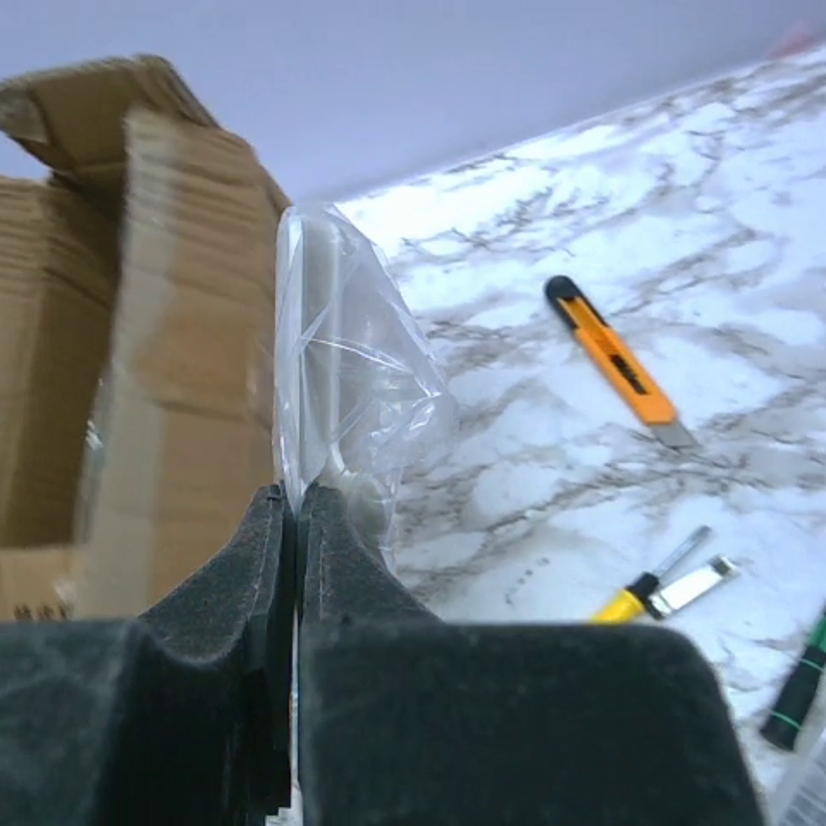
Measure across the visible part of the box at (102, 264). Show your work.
Physical size: about 25.9 cm
Edges: (35, 600), (145, 57)
Size in the image = sqrt((145 - 35)^2 + (600 - 57)^2) = 554 px
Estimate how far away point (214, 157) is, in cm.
34.0
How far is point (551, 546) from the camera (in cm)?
48.0
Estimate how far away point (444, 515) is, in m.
0.525
